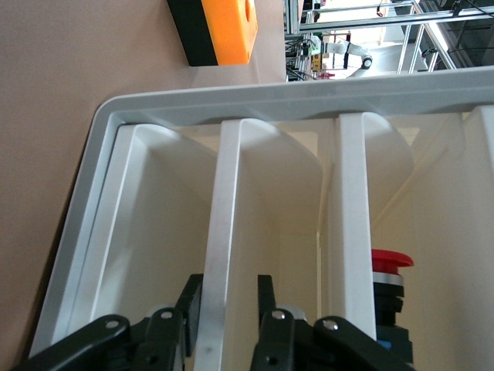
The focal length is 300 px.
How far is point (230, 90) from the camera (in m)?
0.167
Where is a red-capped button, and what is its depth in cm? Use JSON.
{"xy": [387, 262], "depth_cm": 15.5}
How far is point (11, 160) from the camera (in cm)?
13.3
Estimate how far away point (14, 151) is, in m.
0.135
